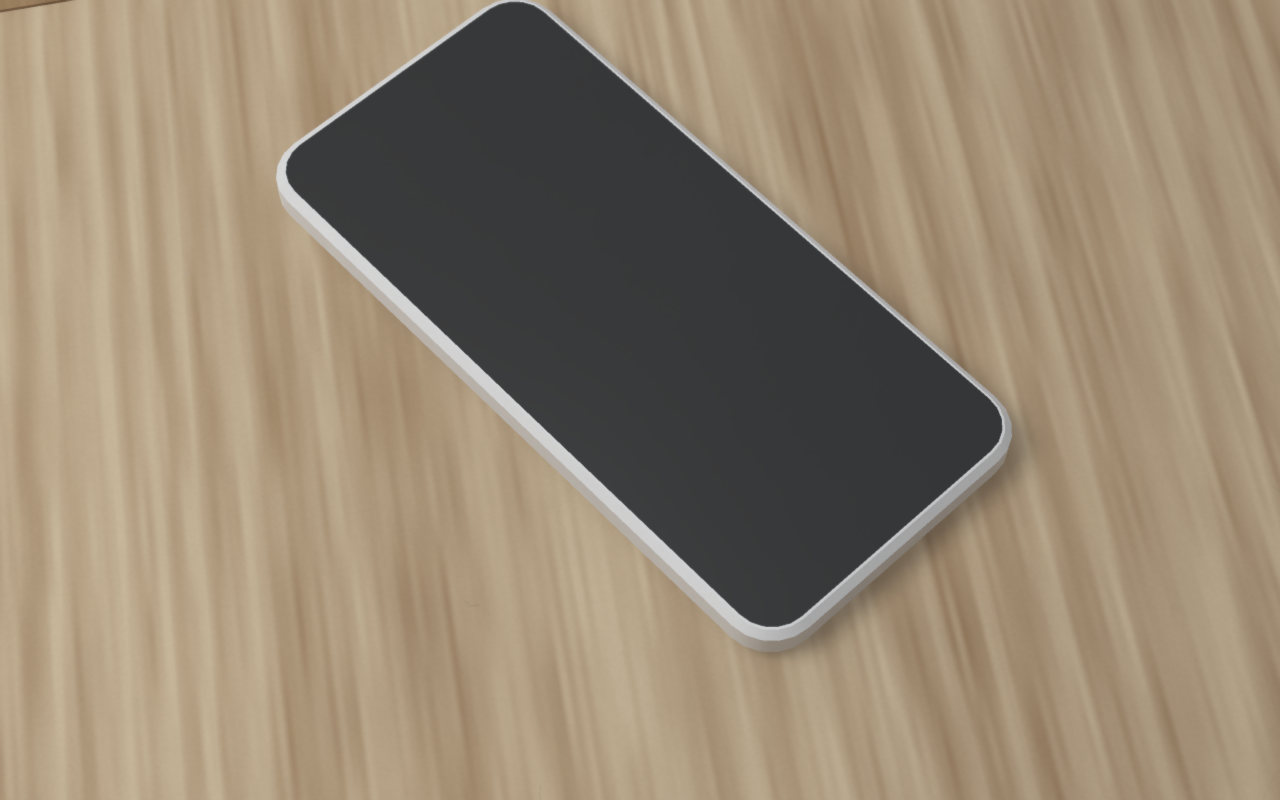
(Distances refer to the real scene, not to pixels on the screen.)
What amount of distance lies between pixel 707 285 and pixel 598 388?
3.2 centimetres

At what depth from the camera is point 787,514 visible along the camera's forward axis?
1.617 ft

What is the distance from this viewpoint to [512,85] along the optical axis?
0.541 meters

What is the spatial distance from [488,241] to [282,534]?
2.84 inches

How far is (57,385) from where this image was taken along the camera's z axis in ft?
1.684

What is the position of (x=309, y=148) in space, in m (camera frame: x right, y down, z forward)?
(-0.067, -0.051, 0.532)

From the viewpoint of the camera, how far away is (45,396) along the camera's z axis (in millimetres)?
512

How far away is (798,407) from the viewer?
504 millimetres

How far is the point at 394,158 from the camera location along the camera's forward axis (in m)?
0.531

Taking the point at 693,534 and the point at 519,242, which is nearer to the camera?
the point at 693,534

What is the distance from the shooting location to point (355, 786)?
47.3 cm

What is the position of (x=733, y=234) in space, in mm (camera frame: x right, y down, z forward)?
(19, -33, 524)

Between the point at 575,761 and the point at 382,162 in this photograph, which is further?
the point at 382,162

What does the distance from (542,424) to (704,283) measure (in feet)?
0.147

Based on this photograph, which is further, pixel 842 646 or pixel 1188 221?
pixel 1188 221

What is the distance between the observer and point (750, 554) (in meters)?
0.488

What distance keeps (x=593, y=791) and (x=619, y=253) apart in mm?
110
